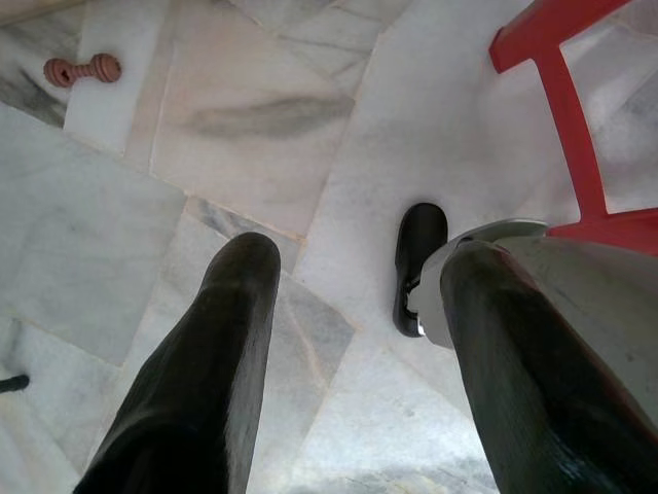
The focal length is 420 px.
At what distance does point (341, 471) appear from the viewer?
67.9 centimetres

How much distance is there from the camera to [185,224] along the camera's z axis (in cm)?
66.3

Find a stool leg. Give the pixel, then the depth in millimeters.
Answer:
(560, 93), 476 millimeters

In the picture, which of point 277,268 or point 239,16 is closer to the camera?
point 277,268

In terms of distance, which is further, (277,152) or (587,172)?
(277,152)

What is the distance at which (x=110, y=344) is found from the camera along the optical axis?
27.57 inches

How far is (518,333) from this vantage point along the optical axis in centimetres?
6.8

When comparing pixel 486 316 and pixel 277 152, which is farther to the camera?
pixel 277 152

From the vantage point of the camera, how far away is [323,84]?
61.8 centimetres

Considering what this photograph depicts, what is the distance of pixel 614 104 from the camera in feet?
1.918

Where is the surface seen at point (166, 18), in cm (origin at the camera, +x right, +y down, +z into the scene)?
(-25.1, -34.8, 62.9)

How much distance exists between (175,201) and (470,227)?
0.458 metres

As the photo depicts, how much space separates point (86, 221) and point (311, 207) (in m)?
0.372

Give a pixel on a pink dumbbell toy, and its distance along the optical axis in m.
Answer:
[82, 69], 0.639 m

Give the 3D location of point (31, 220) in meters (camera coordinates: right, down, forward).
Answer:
(-0.499, -0.043, 0.689)

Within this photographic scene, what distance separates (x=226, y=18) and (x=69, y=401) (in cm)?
68.8

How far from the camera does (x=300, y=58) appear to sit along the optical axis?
0.617 m

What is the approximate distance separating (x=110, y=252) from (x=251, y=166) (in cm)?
27.7

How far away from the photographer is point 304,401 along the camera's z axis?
2.199 ft
